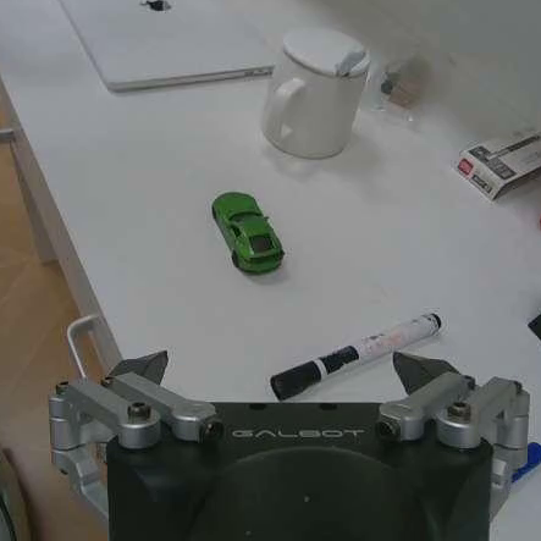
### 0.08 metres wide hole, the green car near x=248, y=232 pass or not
yep

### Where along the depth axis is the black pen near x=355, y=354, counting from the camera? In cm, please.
33.3 centimetres

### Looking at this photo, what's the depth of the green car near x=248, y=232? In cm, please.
36.9 centimetres

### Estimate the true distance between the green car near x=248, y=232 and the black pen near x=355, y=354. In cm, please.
12.0 centimetres

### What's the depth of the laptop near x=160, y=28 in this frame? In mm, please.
566 millimetres

